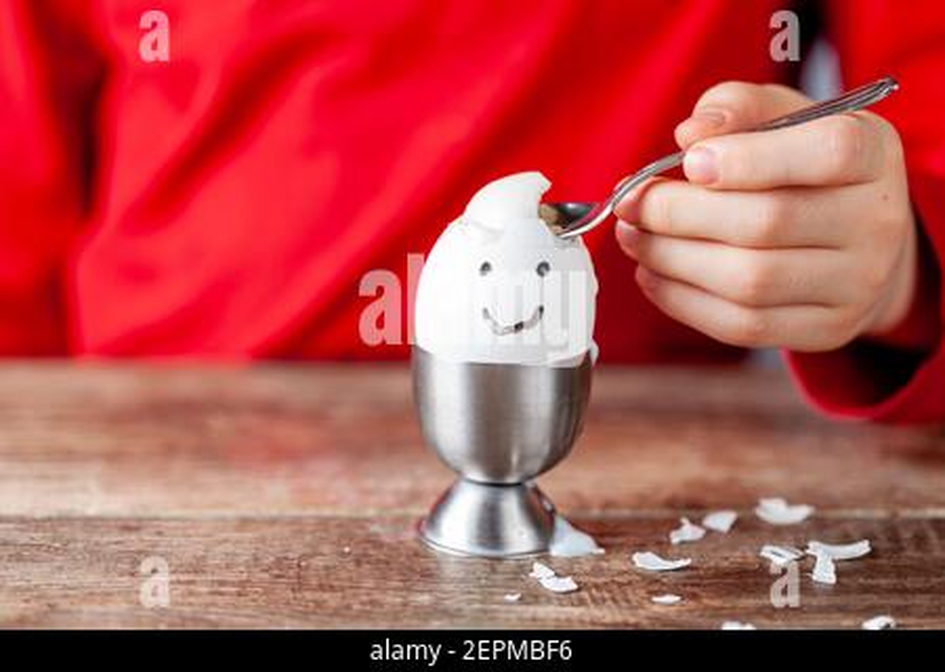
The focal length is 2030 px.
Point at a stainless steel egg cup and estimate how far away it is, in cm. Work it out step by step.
Position in the image: (496, 448)
Edge pixels: (484, 555), (507, 364)
Apparent size = sqrt((507 - 484)**2 + (555 - 364)**2) = 192 px
Physical size ~ 5.6 cm
Distance = focal length * physical size / apparent size = 2030 * 5.6 / 192 = 59.2 cm
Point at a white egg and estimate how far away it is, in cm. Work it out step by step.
Position in the image: (507, 284)
Edge pixels: (500, 179), (511, 362)
Apparent size = sqrt((511 - 500)**2 + (362 - 179)**2) = 183 px
Physical size ~ 5.2 cm
Distance = focal length * physical size / apparent size = 2030 * 5.2 / 183 = 57.7 cm
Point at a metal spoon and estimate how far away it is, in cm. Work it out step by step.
Position in the image: (603, 208)
Edge pixels: (549, 225), (897, 82)
Apparent size = sqrt((897 - 549)**2 + (225 - 82)**2) = 376 px
Physical size ~ 11.4 cm
Distance = focal length * physical size / apparent size = 2030 * 11.4 / 376 = 61.5 cm
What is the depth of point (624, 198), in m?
0.63
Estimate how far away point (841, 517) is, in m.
0.64
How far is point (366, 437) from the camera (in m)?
0.71
